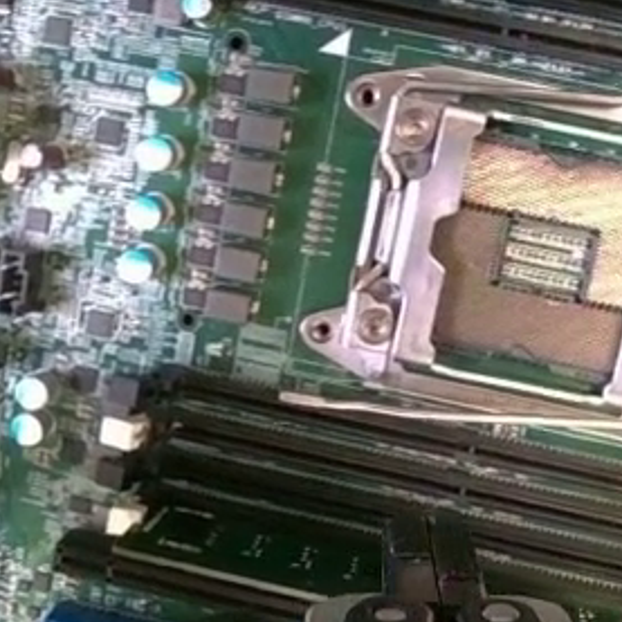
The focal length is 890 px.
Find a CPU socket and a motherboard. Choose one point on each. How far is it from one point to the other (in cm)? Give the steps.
CPU socket: pixel (551, 243), depth ≈ 20.1 cm
Motherboard: pixel (605, 205), depth ≈ 19.9 cm
Offset in the image plane ≈ 1.4 cm
Depth offset = 20.1 − 19.9 = 0.2 cm
Total distance = √(offset in the image plane² + depth offset²) = √(1.4² + 0.2²) = 1.4 cm
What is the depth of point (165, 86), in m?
0.199
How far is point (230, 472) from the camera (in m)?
0.214
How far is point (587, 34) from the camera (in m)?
0.194
